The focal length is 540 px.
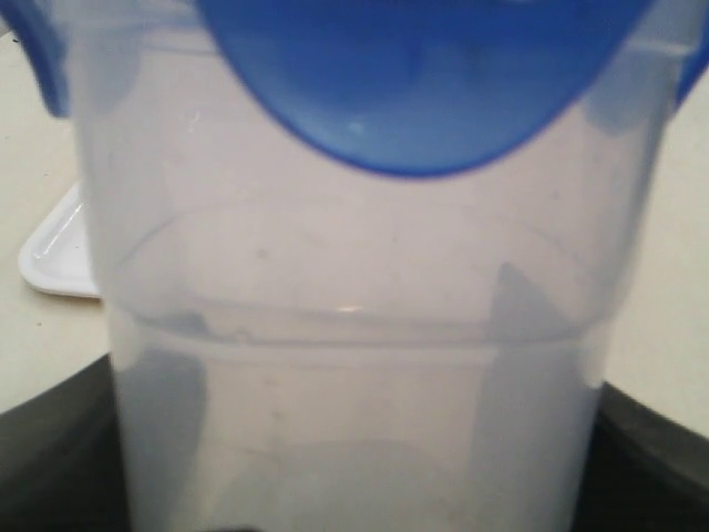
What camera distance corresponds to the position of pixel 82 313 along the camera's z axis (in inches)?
10.54

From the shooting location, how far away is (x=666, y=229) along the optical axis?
30.5cm

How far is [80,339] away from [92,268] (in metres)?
0.045

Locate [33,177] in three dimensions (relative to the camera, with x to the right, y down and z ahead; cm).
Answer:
(-20.5, -4.1, 35.4)

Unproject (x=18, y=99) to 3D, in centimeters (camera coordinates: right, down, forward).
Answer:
(-26.5, -11.3, 43.7)

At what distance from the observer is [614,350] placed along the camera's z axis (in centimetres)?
24.2

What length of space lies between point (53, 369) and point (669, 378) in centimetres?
26.6

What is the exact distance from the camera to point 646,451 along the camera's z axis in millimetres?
75

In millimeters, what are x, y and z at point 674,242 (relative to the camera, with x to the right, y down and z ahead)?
(174, 0, 298)

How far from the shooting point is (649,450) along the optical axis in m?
0.075

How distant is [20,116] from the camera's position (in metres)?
0.415

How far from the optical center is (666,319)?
25.7 cm

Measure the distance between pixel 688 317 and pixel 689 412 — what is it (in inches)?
2.13

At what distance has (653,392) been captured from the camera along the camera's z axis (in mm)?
227

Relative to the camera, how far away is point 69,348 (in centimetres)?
25.2
